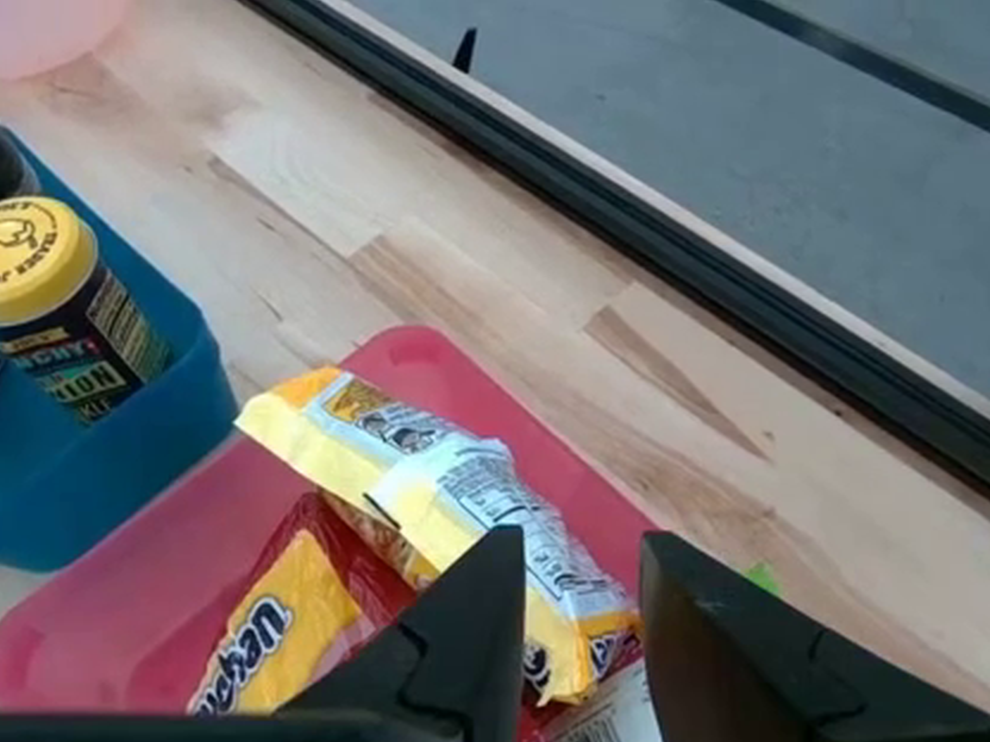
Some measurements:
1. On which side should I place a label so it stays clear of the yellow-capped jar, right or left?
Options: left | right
right
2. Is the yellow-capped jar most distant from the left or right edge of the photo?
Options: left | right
right
